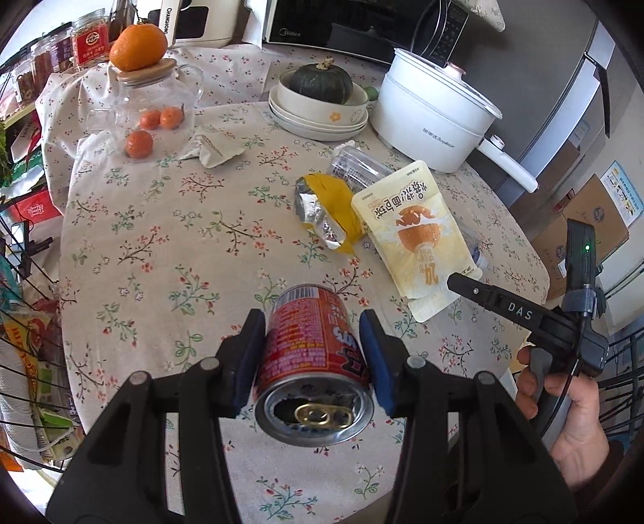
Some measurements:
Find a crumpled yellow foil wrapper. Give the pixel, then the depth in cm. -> 326,212, 23.1 centimetres
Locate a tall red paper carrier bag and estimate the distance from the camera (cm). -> not in the image
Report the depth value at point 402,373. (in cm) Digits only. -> 7.2
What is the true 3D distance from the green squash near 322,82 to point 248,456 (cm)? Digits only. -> 44.3
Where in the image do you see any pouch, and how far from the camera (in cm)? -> 414,238, 23.9 centimetres
